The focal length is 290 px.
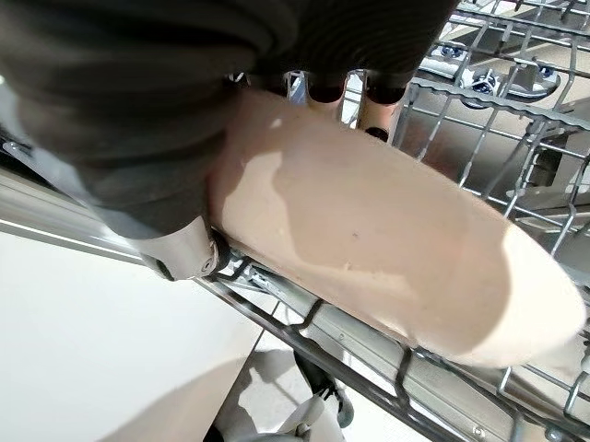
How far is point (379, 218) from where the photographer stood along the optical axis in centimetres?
7.7

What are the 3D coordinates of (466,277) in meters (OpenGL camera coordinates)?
(0.048, -0.011, -0.076)

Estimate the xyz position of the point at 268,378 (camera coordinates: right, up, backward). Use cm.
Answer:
(-2.8, -35.7, -73.6)

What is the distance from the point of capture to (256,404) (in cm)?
70.9

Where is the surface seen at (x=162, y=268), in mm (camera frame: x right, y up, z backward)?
(-38, -10, -95)

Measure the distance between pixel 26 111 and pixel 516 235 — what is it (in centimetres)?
11.2

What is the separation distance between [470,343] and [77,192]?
0.338 ft

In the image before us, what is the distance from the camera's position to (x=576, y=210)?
24.0 cm

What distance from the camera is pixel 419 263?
76 millimetres

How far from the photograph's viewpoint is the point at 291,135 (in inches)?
3.19

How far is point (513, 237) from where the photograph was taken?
77 millimetres

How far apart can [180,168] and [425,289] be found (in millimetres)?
69

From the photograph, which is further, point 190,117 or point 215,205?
point 215,205

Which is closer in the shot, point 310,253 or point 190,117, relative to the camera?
point 190,117

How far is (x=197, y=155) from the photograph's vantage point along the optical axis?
0.065 metres

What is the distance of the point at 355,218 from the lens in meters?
0.077

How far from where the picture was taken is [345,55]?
72mm

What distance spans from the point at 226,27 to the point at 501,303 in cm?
8.8

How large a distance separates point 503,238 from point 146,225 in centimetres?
9.4
